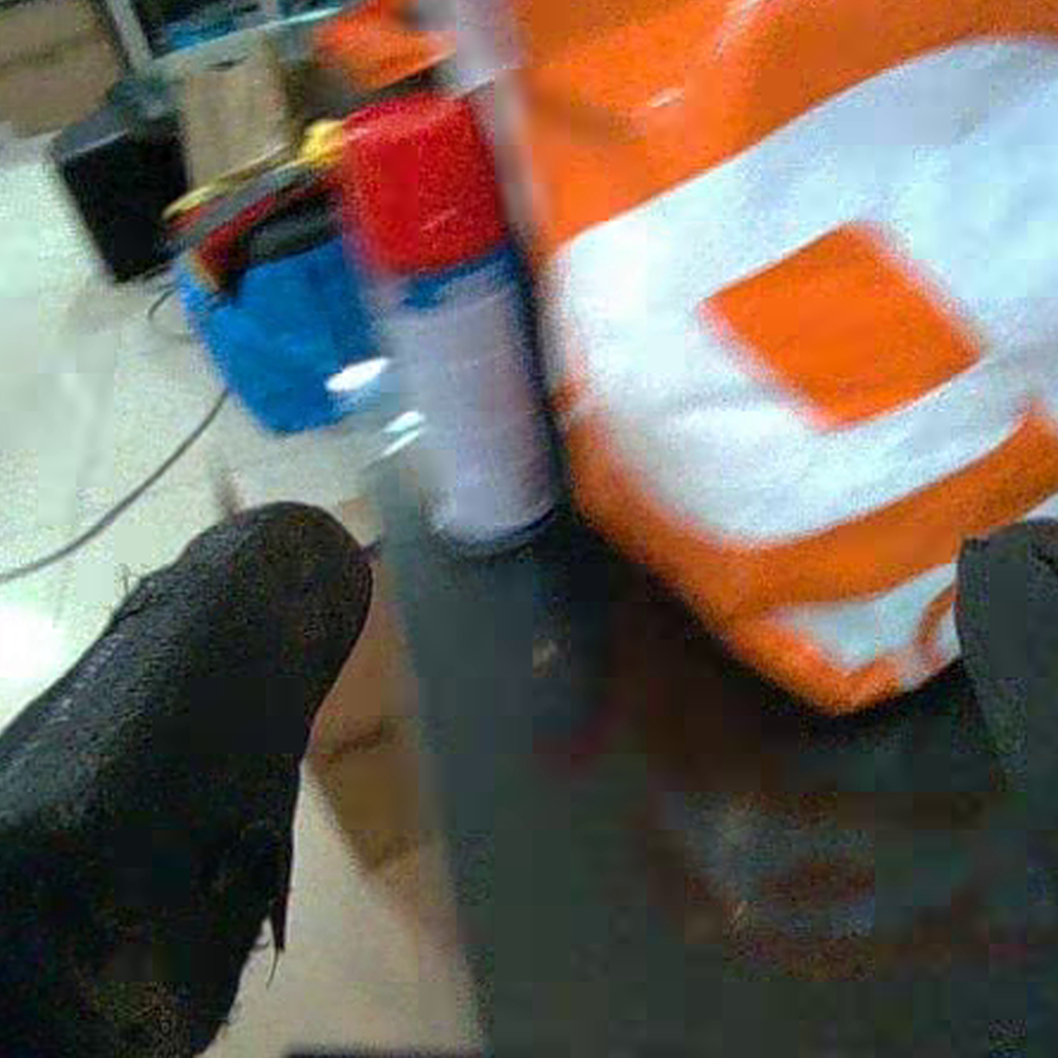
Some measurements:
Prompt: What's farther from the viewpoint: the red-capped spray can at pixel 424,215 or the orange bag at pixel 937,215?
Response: red-capped spray can

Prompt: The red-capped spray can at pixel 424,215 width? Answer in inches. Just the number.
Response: 2.1

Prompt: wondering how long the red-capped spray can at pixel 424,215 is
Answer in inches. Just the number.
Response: 7.3

